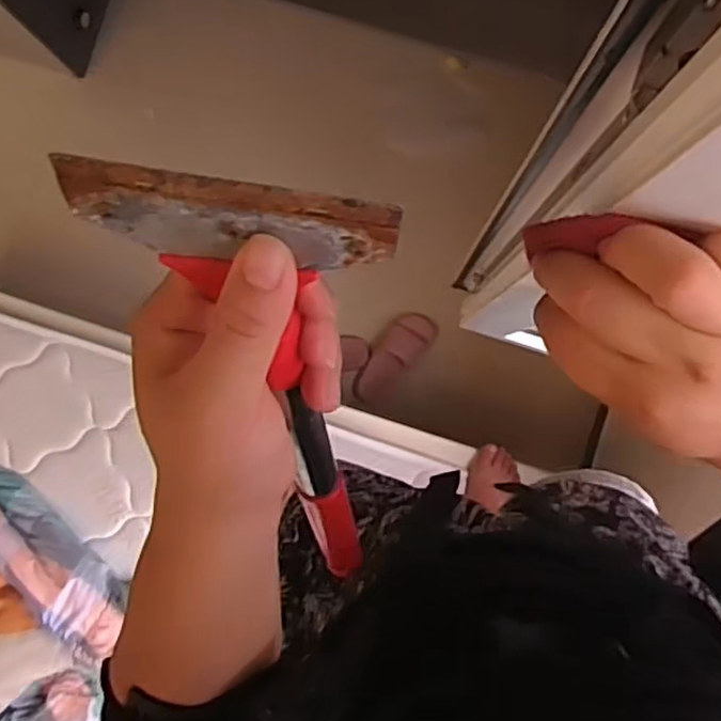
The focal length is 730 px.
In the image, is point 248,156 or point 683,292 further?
point 248,156

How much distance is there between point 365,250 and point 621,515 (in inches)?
20.23

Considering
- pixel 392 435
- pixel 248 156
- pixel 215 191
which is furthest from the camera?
pixel 248 156

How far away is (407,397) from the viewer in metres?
1.796

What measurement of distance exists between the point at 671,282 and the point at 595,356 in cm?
4.1

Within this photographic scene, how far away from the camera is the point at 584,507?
694 mm

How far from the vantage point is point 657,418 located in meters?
0.256

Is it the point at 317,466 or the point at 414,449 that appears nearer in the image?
the point at 317,466

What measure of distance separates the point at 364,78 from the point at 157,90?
534mm

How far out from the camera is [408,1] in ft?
5.448

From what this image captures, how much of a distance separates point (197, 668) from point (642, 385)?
19.9 centimetres

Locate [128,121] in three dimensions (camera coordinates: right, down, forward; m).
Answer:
(-0.598, -0.618, 1.884)

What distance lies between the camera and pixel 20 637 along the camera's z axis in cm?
125.3

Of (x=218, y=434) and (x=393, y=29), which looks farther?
(x=393, y=29)

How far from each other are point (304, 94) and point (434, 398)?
2.757ft

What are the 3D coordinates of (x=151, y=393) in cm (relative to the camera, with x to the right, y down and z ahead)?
(-6.9, 1.1, 23.9)

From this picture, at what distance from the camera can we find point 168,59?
71.70 inches

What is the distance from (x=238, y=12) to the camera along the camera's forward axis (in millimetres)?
1735

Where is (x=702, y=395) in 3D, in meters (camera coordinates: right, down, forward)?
(0.120, 0.012, 0.253)

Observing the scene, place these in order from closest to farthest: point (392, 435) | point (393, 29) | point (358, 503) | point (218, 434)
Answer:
point (218, 434) < point (358, 503) < point (392, 435) < point (393, 29)

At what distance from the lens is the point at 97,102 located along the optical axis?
6.082 feet

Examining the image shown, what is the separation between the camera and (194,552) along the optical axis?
0.875 ft

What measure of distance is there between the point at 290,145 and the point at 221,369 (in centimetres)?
181.7
